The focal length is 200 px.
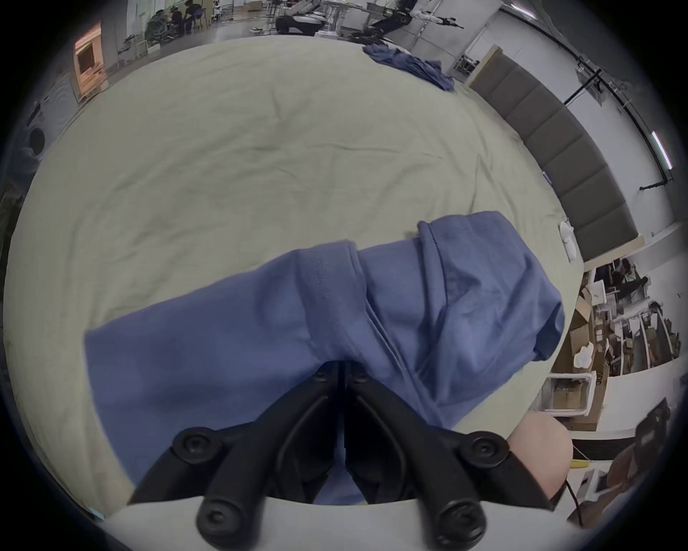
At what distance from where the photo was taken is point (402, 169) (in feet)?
0.63

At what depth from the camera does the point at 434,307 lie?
0.479 feet

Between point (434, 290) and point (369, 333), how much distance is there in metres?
0.06

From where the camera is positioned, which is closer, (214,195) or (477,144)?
(214,195)

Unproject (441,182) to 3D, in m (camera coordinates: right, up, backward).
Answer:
(0.116, 0.112, -0.207)

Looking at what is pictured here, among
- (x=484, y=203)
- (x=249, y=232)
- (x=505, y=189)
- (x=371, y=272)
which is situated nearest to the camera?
(x=249, y=232)

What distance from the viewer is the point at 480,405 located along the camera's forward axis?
0.463 ft

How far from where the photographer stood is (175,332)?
11.3 centimetres

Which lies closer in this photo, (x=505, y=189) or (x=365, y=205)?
(x=365, y=205)

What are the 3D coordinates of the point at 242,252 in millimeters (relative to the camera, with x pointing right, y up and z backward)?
(-68, 16, -124)

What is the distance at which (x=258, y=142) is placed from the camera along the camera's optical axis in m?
0.15

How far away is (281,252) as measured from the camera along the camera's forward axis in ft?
0.43

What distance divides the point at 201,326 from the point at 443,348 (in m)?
0.18

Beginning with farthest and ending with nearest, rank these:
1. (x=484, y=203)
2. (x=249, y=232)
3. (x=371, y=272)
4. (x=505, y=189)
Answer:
(x=505, y=189)
(x=484, y=203)
(x=371, y=272)
(x=249, y=232)

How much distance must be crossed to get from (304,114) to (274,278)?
0.20m

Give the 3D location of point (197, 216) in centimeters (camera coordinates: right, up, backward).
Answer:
(-10.8, 4.4, -12.1)

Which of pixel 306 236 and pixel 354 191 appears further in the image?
pixel 354 191

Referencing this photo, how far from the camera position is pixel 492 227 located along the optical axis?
187 mm

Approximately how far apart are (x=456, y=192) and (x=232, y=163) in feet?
0.80

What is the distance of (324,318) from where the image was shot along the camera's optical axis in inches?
5.08

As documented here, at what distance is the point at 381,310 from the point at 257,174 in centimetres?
14.6

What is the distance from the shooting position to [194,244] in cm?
11.6

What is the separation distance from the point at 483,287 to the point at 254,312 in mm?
185
